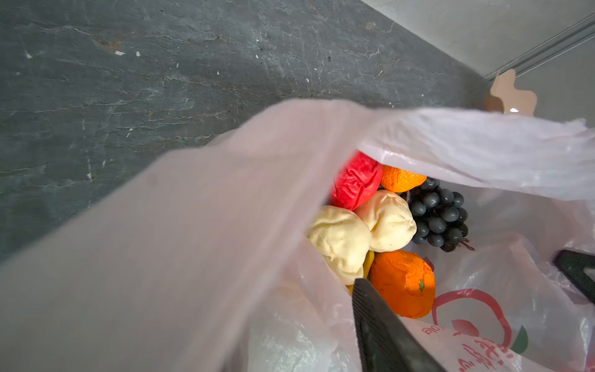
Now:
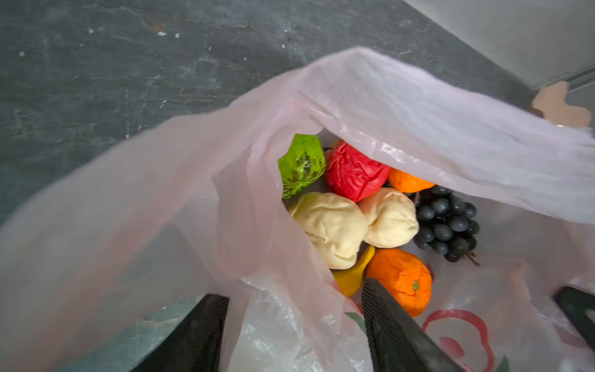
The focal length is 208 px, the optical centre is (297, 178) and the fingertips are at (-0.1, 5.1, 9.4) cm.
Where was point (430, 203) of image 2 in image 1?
[421, 199]
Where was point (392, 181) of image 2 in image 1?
[384, 183]
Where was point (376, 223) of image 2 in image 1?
[376, 229]
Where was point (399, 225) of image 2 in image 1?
[399, 228]
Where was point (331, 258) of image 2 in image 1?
[340, 276]
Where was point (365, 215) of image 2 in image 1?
[364, 222]
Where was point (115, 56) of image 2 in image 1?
[64, 83]
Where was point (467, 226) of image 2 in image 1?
[458, 215]
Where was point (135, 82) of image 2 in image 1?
[92, 111]
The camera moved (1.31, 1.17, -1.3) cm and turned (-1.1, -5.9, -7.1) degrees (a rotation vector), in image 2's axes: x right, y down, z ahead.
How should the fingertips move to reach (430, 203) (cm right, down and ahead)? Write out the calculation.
Same point in image 1: (421, 199)
Lens distortion: small
With the camera's turn undone = (421, 199) rotated by (1.1, 5.9, 7.1) degrees = (448, 214)
Disparity in x = 448 - 430 = 18 px
Pixels from centre = 448 - 297 = 151 px
Depth = (focal length · move right - pixels from centre · move ahead) / disparity = (208 · 1.31 - 151 · (-1.3)) / 18 = (272.48 - (-196.3)) / 18 = 468.78 / 18 = 26.0 cm
Right of the camera ≈ 16.8 cm
Down from the camera ≈ 2.9 cm
Offset = (right, down, depth) - fingertips = (16.8, 2.9, 26.0) - (-0.1, 5.1, 9.4) = (16.9, -2.2, 16.6) cm
Would the fingertips close on that exact spot? no
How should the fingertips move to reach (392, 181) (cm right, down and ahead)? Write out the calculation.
Same point in image 1: (384, 183)
Lens distortion: small
With the camera's turn undone = (384, 183) rotated by (1.1, 5.9, 7.1) degrees = (409, 192)
Disparity in x = 409 - 392 = 17 px
Pixels from centre = 409 - 297 = 112 px
Depth = (focal length · move right - pixels from centre · move ahead) / disparity = (208 · 1.31 - 112 · (-1.3)) / 17 = (272.48 - (-145.6)) / 17 = 418.08 / 17 = 24.6 cm
Right of the camera = (x - centre x) · depth / focal length = (392 - 297) · 24.6 / 208 = 11.2 cm
Down from the camera = (y - centre y) · depth / focal length = (181 - 178) · 24.6 / 208 = 0.4 cm
Offset = (right, down, depth) - fingertips = (11.2, 0.4, 24.6) - (-0.1, 5.1, 9.4) = (11.3, -4.7, 15.2) cm
Would the fingertips close on that exact spot? no
